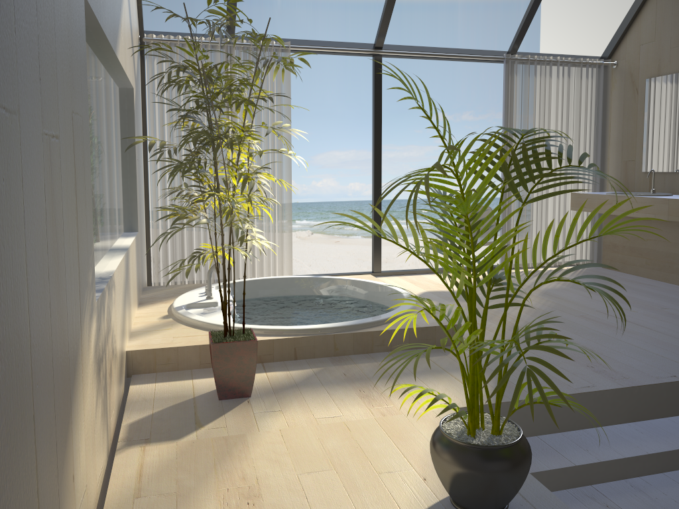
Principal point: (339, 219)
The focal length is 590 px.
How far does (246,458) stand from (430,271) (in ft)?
12.5

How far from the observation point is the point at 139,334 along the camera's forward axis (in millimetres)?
3179

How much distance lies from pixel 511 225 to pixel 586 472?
11.8ft

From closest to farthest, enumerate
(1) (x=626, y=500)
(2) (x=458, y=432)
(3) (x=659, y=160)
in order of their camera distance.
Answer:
(2) (x=458, y=432) → (1) (x=626, y=500) → (3) (x=659, y=160)

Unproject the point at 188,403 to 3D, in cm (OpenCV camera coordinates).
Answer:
(-66, 80, 255)

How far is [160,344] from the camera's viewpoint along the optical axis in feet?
9.83

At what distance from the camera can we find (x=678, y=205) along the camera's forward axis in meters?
4.58

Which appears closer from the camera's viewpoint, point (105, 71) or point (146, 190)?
point (105, 71)

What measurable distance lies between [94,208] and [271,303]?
225 cm

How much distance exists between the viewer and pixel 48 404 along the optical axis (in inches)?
46.8

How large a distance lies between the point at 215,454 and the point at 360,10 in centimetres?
1490

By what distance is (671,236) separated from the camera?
514 cm

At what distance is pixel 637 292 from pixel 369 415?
3.33 metres

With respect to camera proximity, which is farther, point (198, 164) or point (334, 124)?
point (334, 124)

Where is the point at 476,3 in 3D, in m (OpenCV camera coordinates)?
(3.64, -5.73, 15.59)

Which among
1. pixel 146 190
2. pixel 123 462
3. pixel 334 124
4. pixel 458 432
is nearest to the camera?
pixel 458 432

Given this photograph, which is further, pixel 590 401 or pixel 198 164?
pixel 590 401

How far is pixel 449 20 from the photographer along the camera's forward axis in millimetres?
15650

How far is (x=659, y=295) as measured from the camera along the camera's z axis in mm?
4700

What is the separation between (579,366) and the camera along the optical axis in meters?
3.02

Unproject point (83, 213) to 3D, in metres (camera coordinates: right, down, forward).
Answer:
(-0.74, -0.02, 1.70)

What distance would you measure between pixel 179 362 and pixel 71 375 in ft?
5.15

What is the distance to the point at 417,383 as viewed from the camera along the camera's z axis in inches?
110
